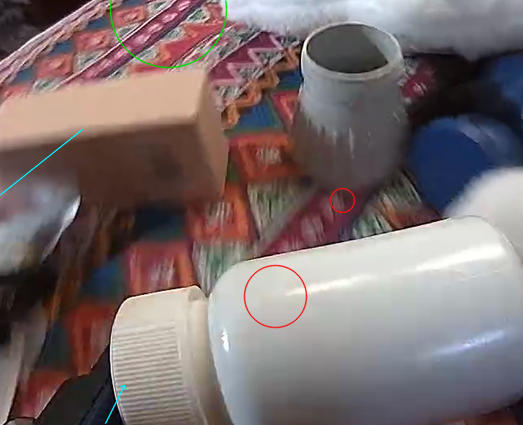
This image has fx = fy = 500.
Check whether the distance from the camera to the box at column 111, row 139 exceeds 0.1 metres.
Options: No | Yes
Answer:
Yes
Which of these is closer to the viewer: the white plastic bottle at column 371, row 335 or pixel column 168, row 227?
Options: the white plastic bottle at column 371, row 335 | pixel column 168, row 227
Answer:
the white plastic bottle at column 371, row 335
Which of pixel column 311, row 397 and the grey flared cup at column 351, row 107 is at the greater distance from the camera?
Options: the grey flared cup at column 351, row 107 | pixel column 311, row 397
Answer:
the grey flared cup at column 351, row 107
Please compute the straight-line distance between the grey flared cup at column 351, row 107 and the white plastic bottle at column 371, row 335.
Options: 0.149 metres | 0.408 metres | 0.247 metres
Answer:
0.149 metres
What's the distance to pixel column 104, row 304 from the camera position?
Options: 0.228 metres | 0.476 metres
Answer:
0.228 metres
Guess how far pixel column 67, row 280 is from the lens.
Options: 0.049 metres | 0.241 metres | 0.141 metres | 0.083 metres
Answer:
0.241 metres
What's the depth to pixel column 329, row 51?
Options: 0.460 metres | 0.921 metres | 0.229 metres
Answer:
0.229 metres
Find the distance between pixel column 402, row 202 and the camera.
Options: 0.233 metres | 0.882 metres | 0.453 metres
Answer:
0.233 metres
